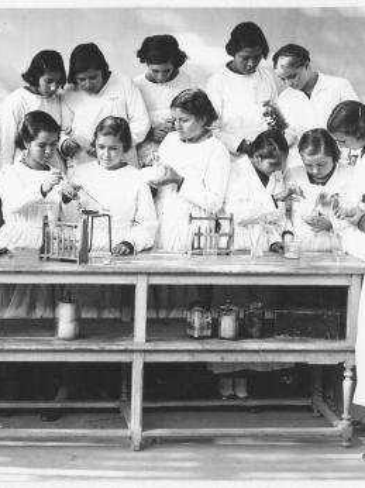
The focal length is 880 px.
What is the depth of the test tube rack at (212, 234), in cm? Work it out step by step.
Opposite edges: (190, 234), (234, 234)
Real span ≈ 21.9 cm
Span in the image = 234 − 190 = 44 px
Distance from the camera = focal length × real span / span in the image = 880 × 21.9 / 44 = 438.0 cm
